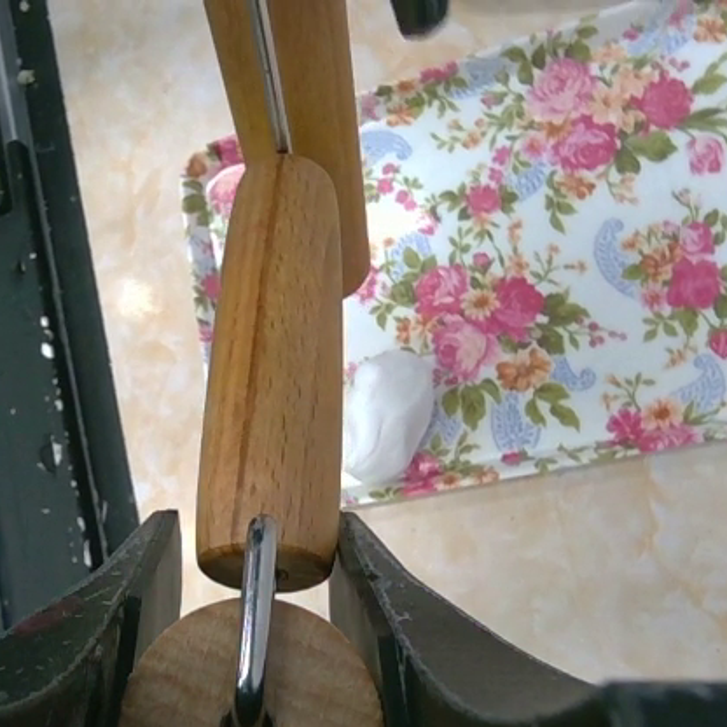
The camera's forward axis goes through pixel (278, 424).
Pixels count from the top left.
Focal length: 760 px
Question: x, y, z in cm of the wooden roller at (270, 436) relative to the camera (x right, y down, z forward)?
Answer: (-0.1, 0.2, 12.3)

